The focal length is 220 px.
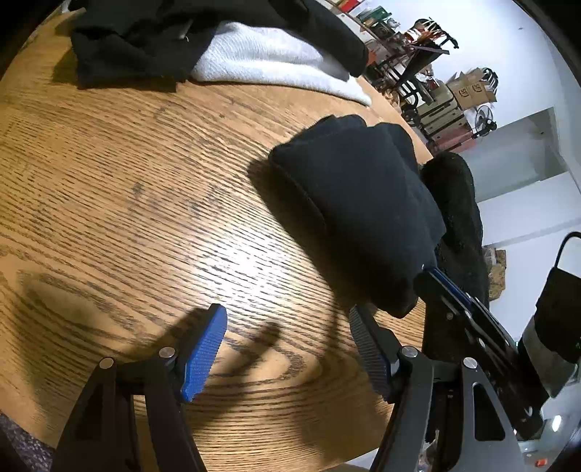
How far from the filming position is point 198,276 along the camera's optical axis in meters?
0.12

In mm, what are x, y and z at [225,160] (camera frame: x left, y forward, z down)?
(47, 151, -65)

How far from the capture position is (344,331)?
0.18 m

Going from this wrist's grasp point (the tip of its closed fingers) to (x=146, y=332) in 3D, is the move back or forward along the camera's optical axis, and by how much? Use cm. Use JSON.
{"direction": "back", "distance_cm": 3.2}

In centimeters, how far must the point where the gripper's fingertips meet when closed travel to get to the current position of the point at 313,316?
4.3

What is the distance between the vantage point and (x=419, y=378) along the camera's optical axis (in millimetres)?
64

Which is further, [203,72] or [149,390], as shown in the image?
[203,72]

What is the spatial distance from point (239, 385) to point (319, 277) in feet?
0.33

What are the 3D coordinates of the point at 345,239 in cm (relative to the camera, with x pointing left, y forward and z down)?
(-4.1, 15.5, -0.7)

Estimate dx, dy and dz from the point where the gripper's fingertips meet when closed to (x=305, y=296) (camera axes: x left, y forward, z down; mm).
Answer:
(-13, 34, 2)

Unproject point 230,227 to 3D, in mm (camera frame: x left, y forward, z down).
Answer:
(38, 143, -14)

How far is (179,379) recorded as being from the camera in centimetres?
6.2

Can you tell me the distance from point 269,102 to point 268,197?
0.372 ft

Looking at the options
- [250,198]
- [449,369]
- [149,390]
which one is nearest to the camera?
[149,390]

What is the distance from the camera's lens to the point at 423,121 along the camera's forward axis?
2.02m

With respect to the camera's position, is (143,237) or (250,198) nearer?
(143,237)

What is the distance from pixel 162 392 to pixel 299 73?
12.42 inches

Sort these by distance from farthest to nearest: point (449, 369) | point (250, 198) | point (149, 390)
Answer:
1. point (250, 198)
2. point (449, 369)
3. point (149, 390)

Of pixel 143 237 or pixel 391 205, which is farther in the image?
pixel 391 205

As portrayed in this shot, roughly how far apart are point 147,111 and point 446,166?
0.48m

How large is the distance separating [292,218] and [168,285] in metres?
0.10

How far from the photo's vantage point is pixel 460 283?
26.4cm

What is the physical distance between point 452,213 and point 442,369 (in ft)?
1.10

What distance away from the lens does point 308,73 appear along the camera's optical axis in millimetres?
225

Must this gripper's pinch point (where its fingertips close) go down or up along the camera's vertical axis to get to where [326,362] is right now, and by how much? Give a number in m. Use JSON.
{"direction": "down", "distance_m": 0.058}

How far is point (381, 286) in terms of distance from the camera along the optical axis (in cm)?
16.4

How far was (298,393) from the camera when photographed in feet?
0.46
